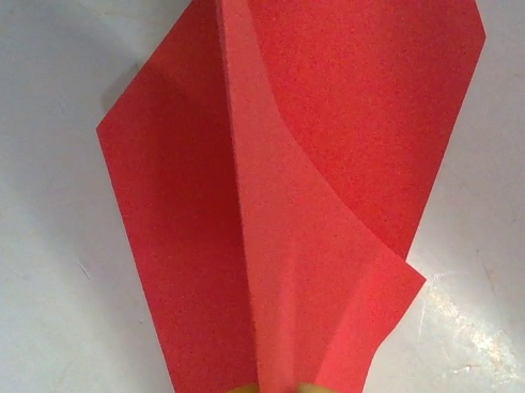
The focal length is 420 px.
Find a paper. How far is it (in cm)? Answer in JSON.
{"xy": [274, 144], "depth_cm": 12.8}
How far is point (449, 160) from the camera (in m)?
0.14
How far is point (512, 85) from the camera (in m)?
0.15
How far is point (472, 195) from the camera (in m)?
0.14
